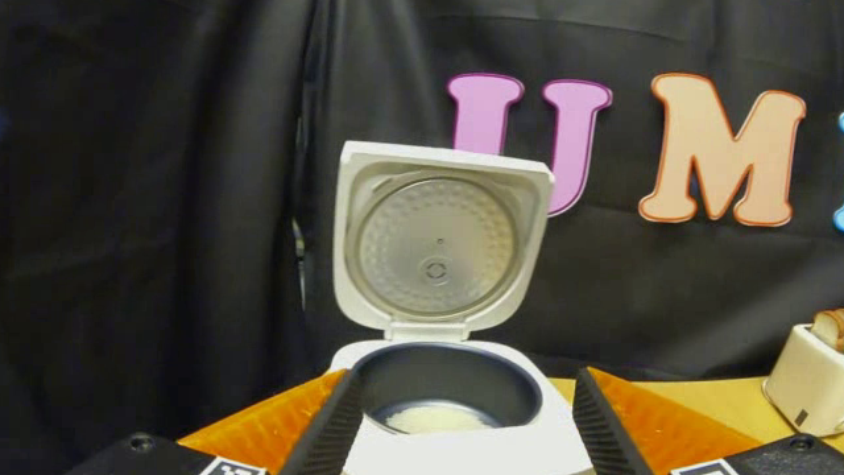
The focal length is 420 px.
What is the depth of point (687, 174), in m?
0.698
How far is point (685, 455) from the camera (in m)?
0.077
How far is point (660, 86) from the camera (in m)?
0.690
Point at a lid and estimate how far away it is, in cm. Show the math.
Location: (441, 215)
Opposite edges: (334, 235), (536, 254)
Span in pixels = sqrt((536 - 334)^2 + (254 - 235)^2) = 203 px
Real span: about 22.8 cm
Distance = focal length * real span / span in pixels = 420 * 22.8 / 203 = 47.2 cm
